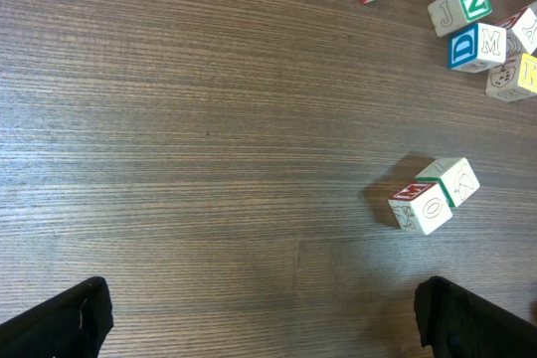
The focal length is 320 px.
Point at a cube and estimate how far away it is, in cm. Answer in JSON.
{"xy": [422, 210], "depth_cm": 24.3}
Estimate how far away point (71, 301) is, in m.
0.076
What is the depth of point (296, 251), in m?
0.247
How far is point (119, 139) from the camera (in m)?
0.213
